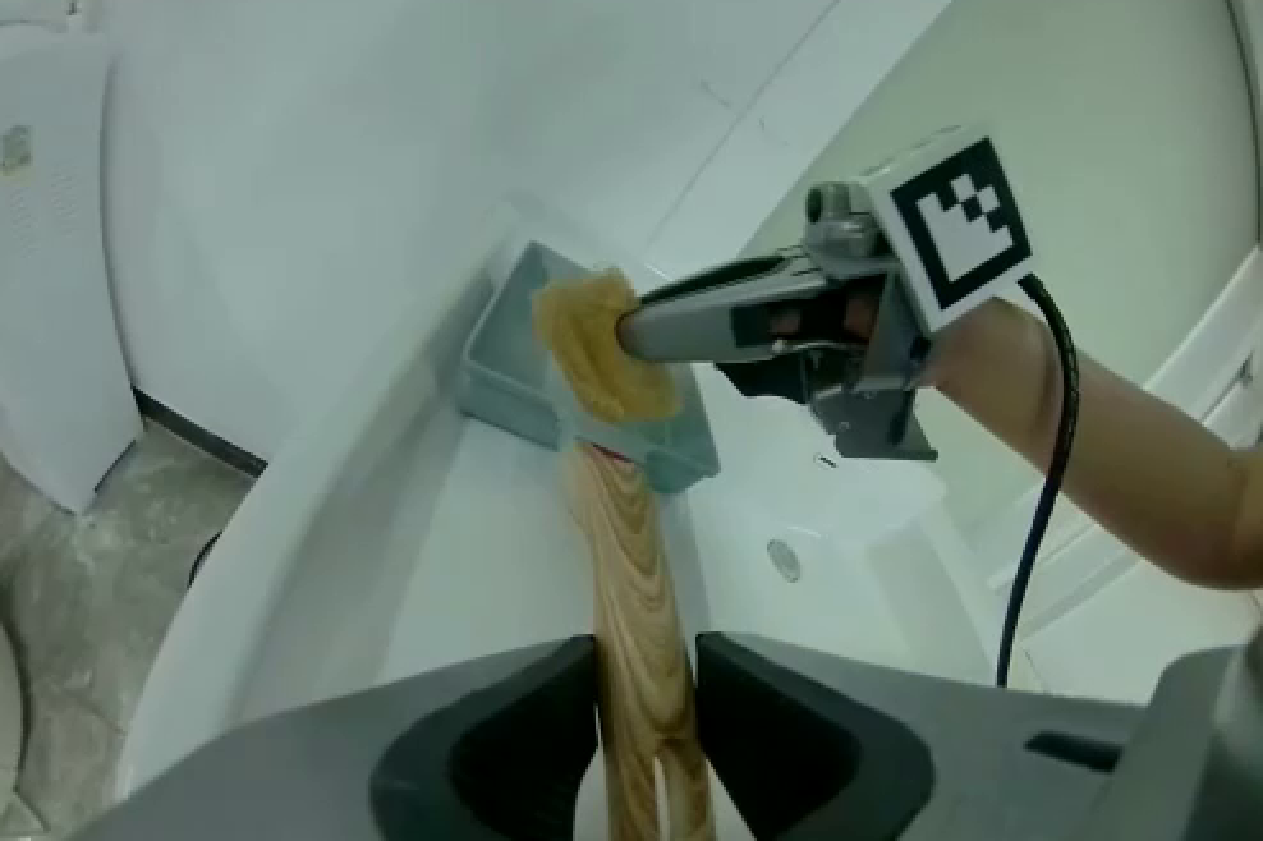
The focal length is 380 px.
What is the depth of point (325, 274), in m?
0.414
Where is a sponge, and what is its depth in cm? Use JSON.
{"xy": [573, 318], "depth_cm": 18.6}
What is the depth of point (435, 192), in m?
0.375
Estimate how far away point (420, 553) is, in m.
0.144
